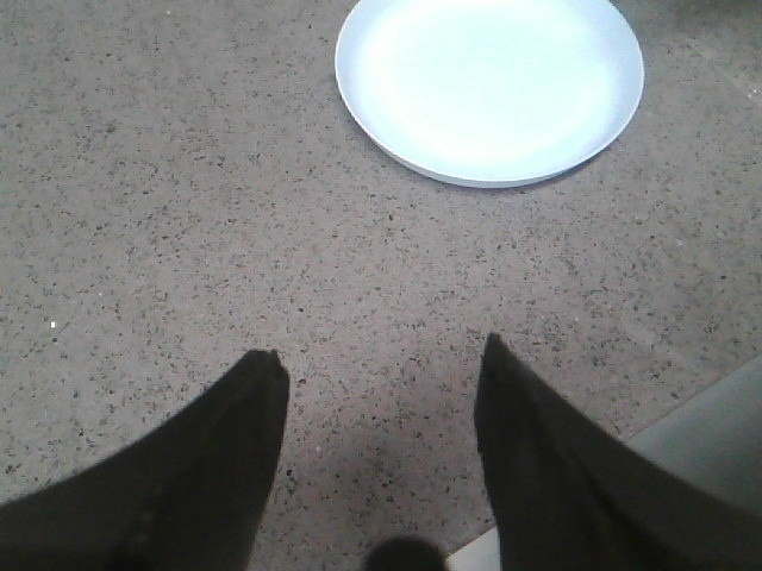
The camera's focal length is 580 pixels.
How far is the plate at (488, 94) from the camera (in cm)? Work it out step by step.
True size ~ 17.5 cm
Edge pixels: (341, 93), (641, 93)
Apparent size = 641 - 341 = 300 px
Depth = focal length * true size / apparent size = 580 * 17.5 / 300 = 33.8 cm
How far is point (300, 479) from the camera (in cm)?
26.4
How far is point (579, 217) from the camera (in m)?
0.324
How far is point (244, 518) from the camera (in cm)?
10.0
